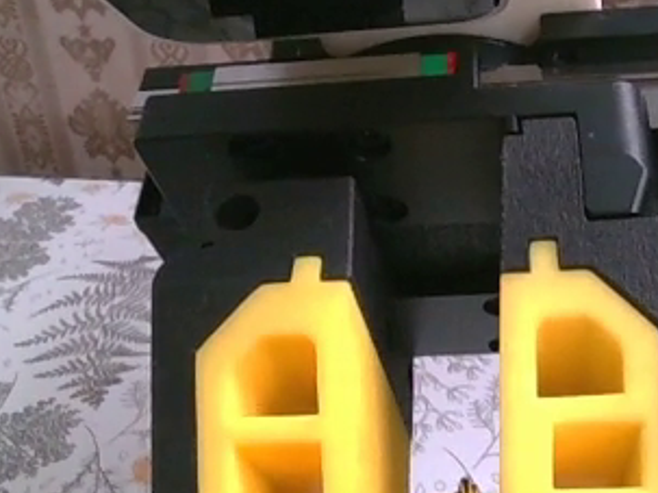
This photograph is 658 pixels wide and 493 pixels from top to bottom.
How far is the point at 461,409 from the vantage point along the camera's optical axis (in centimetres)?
48.8

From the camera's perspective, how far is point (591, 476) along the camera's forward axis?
0.103 meters

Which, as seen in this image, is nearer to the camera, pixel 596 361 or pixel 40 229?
pixel 596 361

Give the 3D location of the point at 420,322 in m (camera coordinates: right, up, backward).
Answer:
(0.017, -0.014, -0.152)

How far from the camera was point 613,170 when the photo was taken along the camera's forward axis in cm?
10.6

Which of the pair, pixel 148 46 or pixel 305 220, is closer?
pixel 305 220

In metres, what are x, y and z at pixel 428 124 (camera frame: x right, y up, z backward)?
(0.014, 0.017, -0.115)

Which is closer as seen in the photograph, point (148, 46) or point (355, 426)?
point (355, 426)

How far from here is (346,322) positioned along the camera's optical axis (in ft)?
0.354

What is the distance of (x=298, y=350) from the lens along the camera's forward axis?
0.111 meters

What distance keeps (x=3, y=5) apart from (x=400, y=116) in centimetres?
71.9

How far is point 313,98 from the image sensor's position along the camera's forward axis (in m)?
0.122

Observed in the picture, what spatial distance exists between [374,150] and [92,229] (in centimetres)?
59.6

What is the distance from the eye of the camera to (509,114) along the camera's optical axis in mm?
112

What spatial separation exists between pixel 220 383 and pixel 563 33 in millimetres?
70

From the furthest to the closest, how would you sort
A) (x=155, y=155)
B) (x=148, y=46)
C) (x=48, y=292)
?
(x=148, y=46)
(x=48, y=292)
(x=155, y=155)

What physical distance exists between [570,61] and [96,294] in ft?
1.740

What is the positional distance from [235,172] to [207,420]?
0.037m

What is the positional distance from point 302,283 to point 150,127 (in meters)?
0.033

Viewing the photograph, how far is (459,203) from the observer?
12.6 cm

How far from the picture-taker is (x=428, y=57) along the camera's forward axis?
0.413 ft

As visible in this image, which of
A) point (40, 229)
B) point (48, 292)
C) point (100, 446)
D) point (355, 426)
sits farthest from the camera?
point (40, 229)

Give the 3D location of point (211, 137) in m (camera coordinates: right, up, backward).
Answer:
(-0.016, 0.015, -0.122)
